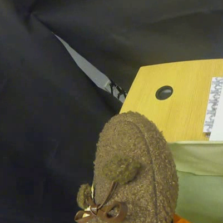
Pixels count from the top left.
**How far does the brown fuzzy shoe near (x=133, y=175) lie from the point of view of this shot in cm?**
11.3 cm.

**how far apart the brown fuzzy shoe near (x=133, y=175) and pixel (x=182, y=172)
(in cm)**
27.8 cm.

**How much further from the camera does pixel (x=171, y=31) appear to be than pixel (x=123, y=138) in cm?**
39.8 cm.

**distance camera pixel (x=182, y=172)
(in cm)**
33.8 cm.

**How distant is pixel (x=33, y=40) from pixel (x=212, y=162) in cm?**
82.4 cm.

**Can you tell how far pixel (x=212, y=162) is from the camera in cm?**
23.9 cm.

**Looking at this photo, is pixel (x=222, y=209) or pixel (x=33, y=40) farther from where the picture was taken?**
Pixel (x=33, y=40).

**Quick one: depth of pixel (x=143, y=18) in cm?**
54.2 cm.

